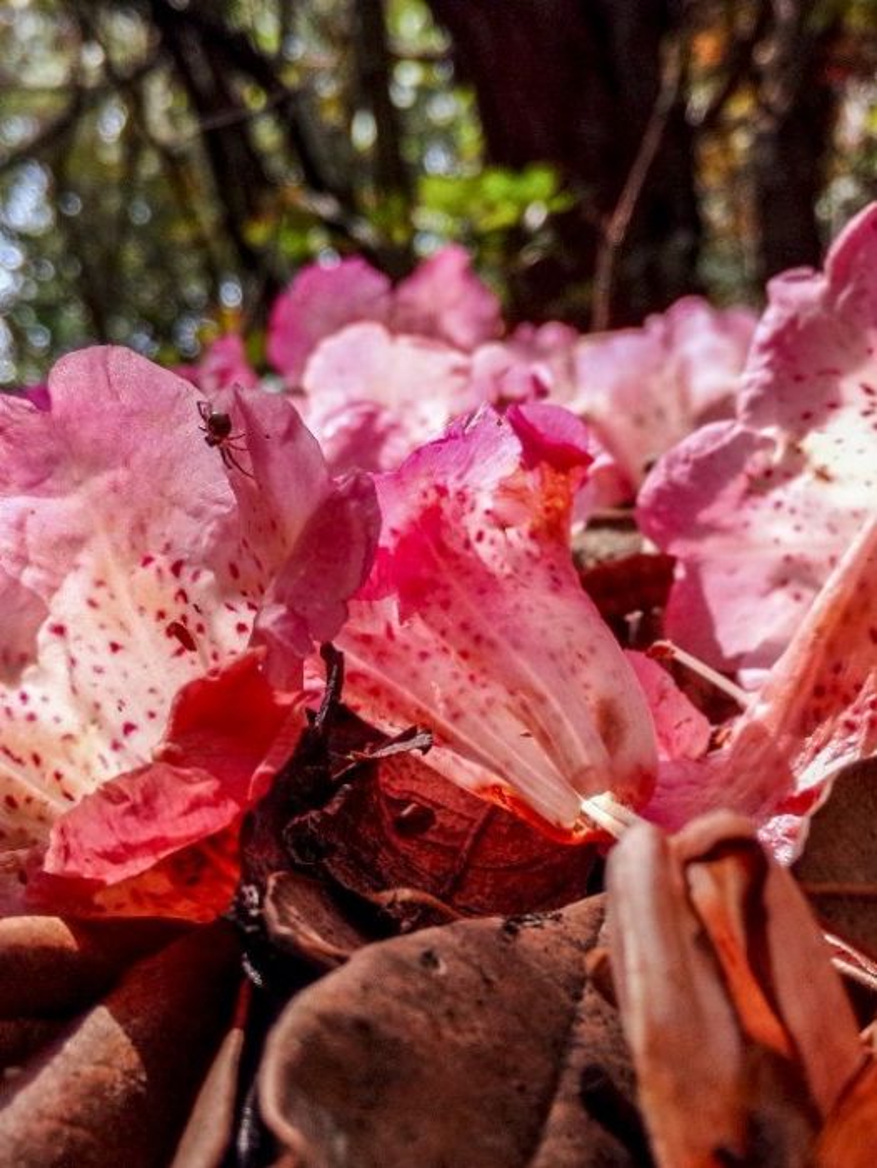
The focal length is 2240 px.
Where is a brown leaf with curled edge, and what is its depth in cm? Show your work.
Location: (457, 1055)
Edges: (260, 1078), (617, 1032)
Apparent size = sqrt((617 - 260)^2 + (1078 - 1032)^2) = 360 px
Real size ≈ 3.0 cm
Distance from the camera = focal length * real size / apparent size = 2240 * 3.0 / 360 = 18.7 cm
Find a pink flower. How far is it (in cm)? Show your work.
Location: (497, 624)
Edges: (447, 434), (554, 828)
Apparent size = sqrt((554 - 447)^2 + (828 - 434)^2) = 408 px
Real size ≈ 4.2 cm
Distance from the camera = focal length * real size / apparent size = 2240 * 4.2 / 408 = 23.1 cm
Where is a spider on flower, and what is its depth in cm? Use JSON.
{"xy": [222, 436], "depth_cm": 22.0}
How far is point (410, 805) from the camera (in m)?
0.224
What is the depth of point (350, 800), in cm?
22.0
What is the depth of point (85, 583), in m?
0.230
